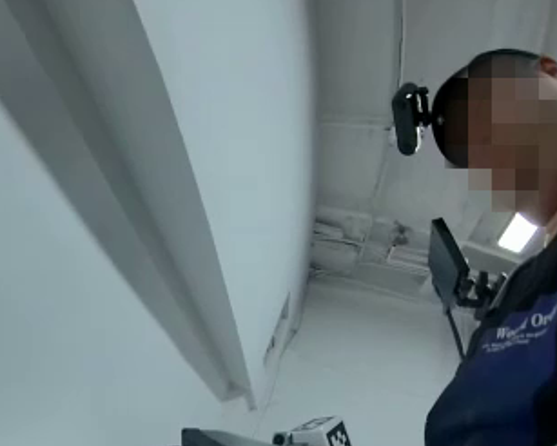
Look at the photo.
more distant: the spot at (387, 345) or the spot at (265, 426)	The spot at (387, 345)
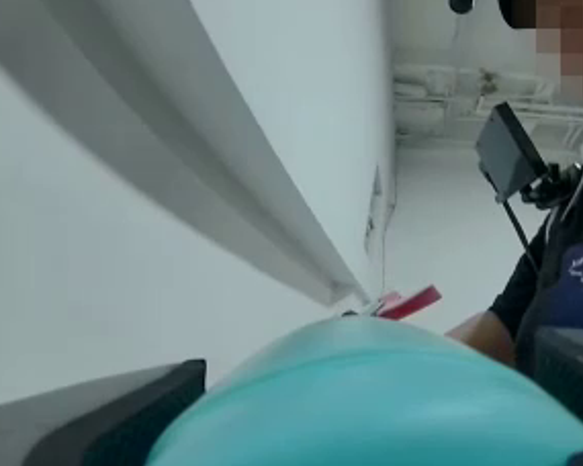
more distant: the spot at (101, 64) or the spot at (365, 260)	The spot at (365, 260)
